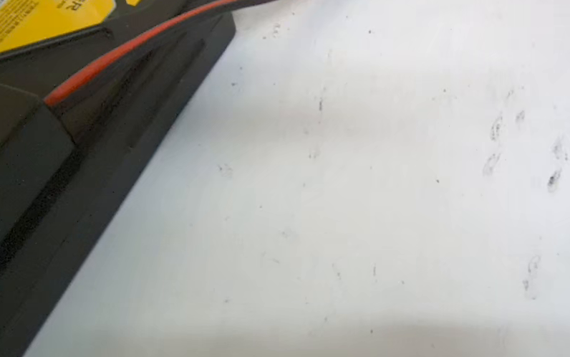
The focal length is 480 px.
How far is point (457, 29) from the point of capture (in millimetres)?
211

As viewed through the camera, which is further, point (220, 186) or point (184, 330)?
point (220, 186)

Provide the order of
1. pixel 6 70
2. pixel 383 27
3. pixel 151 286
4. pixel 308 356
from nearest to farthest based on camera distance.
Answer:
pixel 308 356
pixel 151 286
pixel 6 70
pixel 383 27

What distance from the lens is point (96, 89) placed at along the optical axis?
174 mm

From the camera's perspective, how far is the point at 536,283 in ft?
0.471

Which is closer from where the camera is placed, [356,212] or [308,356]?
[308,356]

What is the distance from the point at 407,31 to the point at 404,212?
0.089 metres

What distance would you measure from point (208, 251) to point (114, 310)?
31 mm

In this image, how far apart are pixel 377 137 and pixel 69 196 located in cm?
10.1

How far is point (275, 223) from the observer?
0.174m

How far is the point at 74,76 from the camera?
17.2cm

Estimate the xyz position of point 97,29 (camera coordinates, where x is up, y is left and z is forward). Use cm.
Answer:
(5.0, 6.4, 20.1)

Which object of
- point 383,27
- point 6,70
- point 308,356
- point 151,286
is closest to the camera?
point 308,356

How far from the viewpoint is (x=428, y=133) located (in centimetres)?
18.3

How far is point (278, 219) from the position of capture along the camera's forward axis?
0.574 ft

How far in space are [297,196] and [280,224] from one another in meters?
0.012

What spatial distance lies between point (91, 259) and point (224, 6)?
0.319 feet

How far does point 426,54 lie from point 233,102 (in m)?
0.084

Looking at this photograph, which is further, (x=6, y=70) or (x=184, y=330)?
(x=6, y=70)

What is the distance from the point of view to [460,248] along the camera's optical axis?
156 mm

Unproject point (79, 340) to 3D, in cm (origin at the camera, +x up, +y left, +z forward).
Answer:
(-4.6, 5.9, 16.4)

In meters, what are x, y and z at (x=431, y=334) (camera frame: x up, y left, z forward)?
(-0.046, -0.046, 0.143)

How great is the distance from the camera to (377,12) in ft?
0.737
